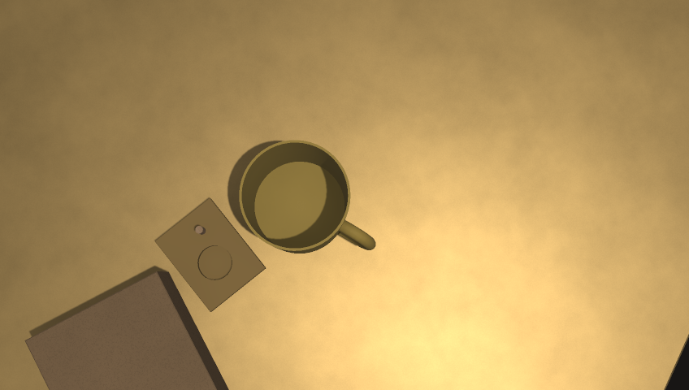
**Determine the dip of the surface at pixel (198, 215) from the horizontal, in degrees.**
0 degrees

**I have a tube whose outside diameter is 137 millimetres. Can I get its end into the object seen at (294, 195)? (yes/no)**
no

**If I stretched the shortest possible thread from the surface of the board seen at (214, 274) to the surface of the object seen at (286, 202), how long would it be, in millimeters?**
15 millimetres

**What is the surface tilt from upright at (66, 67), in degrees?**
90 degrees

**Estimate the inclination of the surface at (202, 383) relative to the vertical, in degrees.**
90 degrees

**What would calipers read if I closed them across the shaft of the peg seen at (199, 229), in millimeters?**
7 millimetres

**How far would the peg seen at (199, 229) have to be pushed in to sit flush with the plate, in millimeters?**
18 millimetres

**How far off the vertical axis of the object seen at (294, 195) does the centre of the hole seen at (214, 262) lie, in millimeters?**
88 millimetres

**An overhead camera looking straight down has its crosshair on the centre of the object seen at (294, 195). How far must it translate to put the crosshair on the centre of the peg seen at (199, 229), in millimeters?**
87 millimetres

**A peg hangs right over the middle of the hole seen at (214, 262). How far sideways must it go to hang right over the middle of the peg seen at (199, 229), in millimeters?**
30 millimetres

